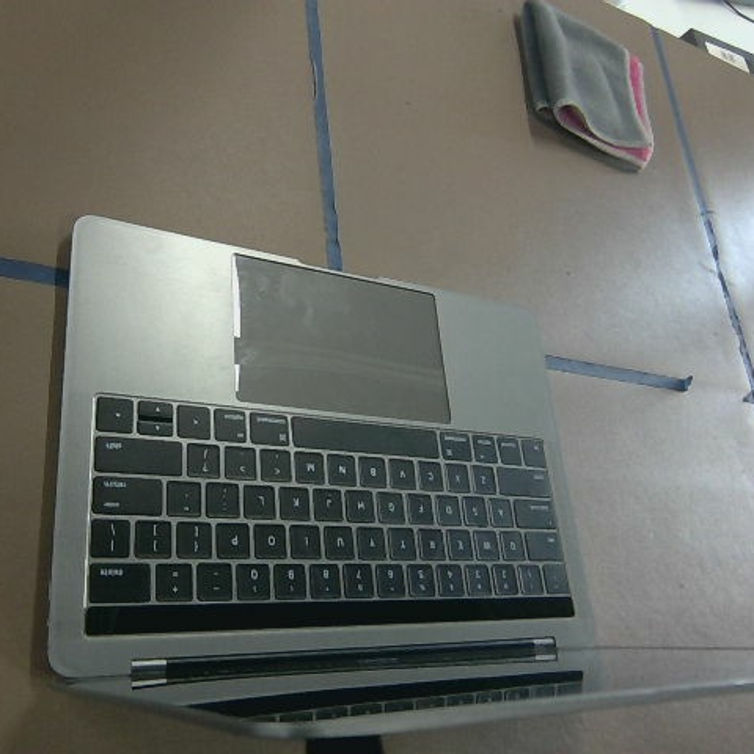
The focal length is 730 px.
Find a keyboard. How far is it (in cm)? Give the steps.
Location: (237, 519)
Edges: (321, 417), (329, 624)
Size in the image = sqrt((329 - 321)^2 + (624 - 417)^2) = 207 px
True size: about 10.4 cm
Distance from the camera = focal length * true size / size in the image = 730 * 10.4 / 207 = 36.7 cm
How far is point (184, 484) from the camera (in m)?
0.34
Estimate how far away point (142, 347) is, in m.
0.35
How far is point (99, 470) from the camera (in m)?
0.33
